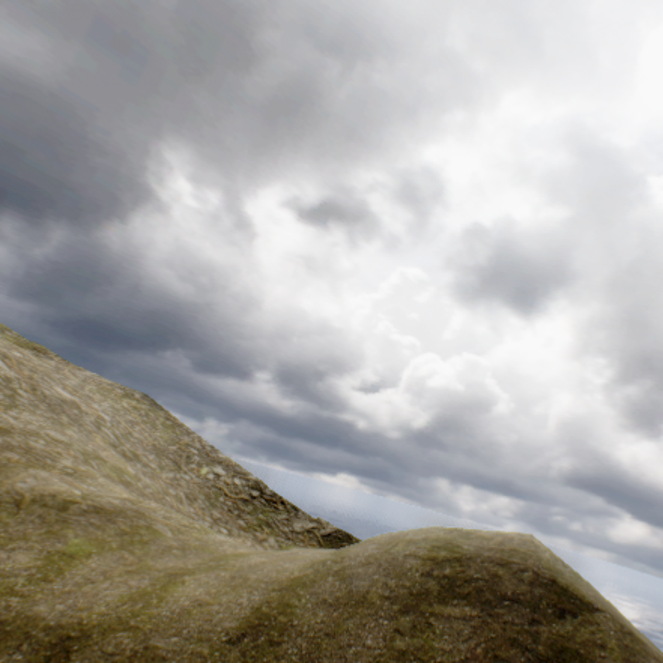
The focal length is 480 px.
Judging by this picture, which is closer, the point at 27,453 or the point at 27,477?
the point at 27,477

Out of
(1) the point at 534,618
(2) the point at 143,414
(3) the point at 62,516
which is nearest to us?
(1) the point at 534,618

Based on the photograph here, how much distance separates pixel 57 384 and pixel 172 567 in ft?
75.3

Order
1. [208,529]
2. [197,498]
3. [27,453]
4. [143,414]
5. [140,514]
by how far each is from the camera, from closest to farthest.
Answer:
[140,514] < [208,529] < [27,453] < [197,498] < [143,414]

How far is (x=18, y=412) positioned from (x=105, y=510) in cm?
1042

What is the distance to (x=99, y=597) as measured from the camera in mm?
11284

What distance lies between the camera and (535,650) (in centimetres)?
926

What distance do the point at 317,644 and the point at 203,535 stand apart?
874 cm

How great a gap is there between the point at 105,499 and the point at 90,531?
2694 millimetres

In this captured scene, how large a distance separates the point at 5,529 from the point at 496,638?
12816 millimetres

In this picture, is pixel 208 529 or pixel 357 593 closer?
pixel 357 593

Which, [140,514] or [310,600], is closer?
[310,600]

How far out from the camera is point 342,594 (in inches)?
433

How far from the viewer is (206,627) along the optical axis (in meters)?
10.1

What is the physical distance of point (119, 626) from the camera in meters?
10.1

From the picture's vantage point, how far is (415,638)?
31.4 feet

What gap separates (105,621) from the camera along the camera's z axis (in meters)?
10.2

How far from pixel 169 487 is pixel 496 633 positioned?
26.1m

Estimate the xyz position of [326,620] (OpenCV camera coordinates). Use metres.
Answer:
(-0.06, 6.18, 10.19)

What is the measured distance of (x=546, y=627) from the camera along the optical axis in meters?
9.84

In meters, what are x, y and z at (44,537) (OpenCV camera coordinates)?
(-7.78, 5.67, 13.58)

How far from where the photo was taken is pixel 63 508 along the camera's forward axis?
15302 millimetres

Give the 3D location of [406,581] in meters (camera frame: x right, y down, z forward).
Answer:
(1.83, 5.98, 11.29)
